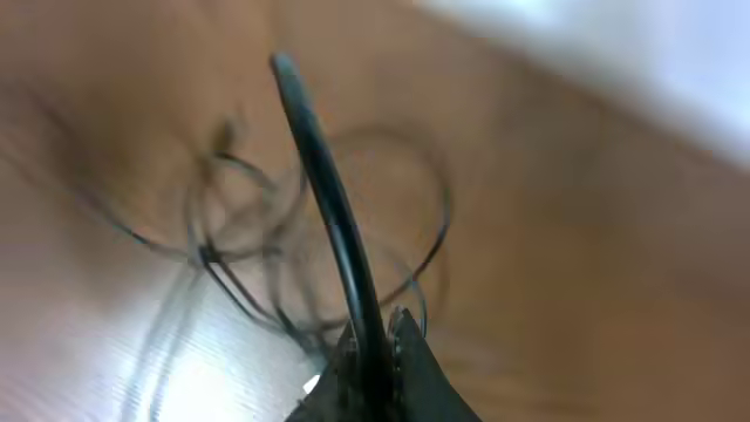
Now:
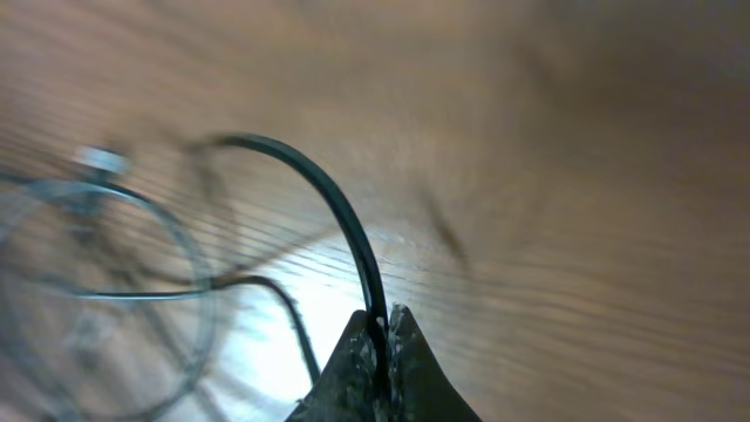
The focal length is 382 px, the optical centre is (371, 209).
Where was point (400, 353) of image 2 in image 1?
on the gripper
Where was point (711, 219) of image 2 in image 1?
[564, 229]
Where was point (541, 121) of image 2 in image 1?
[496, 162]
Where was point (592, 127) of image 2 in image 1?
[518, 171]
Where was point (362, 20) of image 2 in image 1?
[415, 85]
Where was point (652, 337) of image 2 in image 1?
[531, 286]
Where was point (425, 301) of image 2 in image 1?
[417, 249]
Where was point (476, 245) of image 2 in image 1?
[451, 221]
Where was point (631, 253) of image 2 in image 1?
[527, 239]
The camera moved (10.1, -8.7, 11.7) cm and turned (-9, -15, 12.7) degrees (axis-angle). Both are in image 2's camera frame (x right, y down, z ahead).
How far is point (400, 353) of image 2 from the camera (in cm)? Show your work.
Same point in image 1: it moves with the camera, so can't triangulate
Depth by eye ≈ 7.2 cm
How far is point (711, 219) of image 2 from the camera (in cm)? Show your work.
Same point in image 1: (564, 229)
Lens distortion: small
Corrected for the turn = (564, 229) rotated by (9, 15, -12.7) degrees = (708, 102)
Shift in y = 102 − 219 = -117 px
Pixels from centre = 102 − 209 = -107 px
Depth = (focal length × move down − pixels from centre × move ahead) / shift = (382 × (-8.7) − (-107) × 11.7) / (-117) = (-3323.4 − (-1251.9)) / (-117) = -2071.5 / (-117) = 17.7 cm
